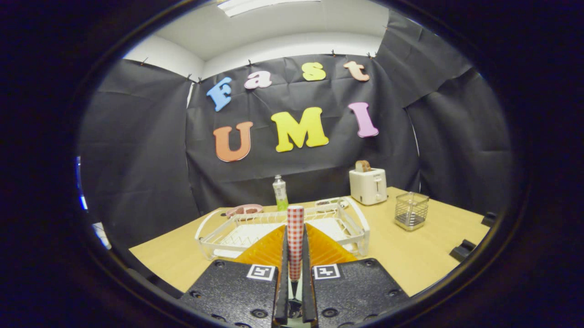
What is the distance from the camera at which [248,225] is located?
49.5 cm

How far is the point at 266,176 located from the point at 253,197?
7.11 inches

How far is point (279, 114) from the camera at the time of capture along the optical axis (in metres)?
0.934

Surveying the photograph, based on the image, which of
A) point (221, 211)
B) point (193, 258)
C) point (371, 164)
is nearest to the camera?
point (193, 258)

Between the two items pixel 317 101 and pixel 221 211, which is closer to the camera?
pixel 221 211

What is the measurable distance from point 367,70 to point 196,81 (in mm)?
1607

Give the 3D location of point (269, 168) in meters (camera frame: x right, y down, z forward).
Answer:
(-0.167, 0.008, 0.927)

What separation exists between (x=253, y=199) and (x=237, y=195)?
0.395 feet

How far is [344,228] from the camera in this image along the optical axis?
1.294ft

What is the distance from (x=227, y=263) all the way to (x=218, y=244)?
26.0 cm

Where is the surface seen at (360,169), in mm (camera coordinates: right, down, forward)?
(323, 12, 694)

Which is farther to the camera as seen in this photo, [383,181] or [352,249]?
[383,181]

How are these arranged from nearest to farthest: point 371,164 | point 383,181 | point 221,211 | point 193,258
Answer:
point 193,258, point 383,181, point 221,211, point 371,164

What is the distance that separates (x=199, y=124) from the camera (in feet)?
3.028

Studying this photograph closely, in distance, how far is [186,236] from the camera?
0.396 m

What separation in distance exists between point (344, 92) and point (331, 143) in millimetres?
474

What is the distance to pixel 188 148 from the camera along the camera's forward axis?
91.0 cm

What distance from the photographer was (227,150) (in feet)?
3.063

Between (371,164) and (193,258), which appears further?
(371,164)

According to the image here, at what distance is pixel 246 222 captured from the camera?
0.524m

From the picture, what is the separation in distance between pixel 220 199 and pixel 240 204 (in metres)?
0.166

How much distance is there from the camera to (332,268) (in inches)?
2.31

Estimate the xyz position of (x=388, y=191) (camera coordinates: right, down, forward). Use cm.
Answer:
(55.3, 16.0, 74.0)
